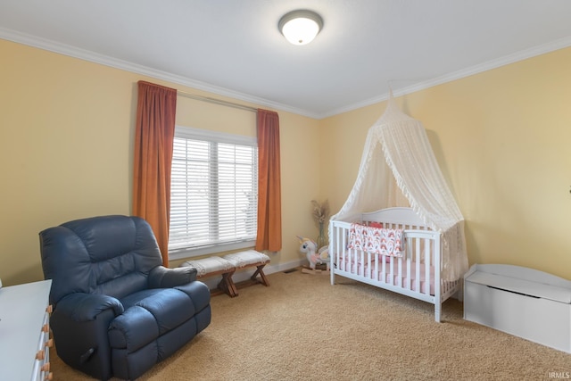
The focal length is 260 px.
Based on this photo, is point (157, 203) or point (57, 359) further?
point (157, 203)

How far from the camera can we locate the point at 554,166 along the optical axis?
2498 mm

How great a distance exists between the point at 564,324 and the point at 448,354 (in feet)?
3.18

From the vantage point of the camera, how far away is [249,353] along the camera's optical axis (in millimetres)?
2100

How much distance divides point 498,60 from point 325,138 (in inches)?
99.3

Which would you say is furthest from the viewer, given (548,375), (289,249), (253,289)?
(289,249)

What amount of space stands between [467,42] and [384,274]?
8.01 ft

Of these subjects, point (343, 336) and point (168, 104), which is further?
point (168, 104)

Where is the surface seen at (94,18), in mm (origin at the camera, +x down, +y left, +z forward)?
(-1367, 1520, 2064)

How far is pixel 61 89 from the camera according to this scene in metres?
2.50

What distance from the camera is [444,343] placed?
2.20 meters

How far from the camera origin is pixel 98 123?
2.69m

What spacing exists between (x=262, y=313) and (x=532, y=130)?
10.9 feet

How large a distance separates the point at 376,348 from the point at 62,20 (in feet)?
12.1

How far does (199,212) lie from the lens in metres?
3.38

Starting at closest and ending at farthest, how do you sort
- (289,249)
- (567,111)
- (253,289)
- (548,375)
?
(548,375) < (567,111) < (253,289) < (289,249)

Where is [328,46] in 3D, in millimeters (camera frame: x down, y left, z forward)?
(-1357, -409, 2457)

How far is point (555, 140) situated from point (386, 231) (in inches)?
70.1

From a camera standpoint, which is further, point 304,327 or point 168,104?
point 168,104

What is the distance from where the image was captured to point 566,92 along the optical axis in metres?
2.43

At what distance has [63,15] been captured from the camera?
2033 millimetres

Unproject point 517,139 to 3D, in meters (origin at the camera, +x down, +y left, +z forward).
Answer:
(-0.53, -2.40, 2.69)

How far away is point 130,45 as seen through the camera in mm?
2455
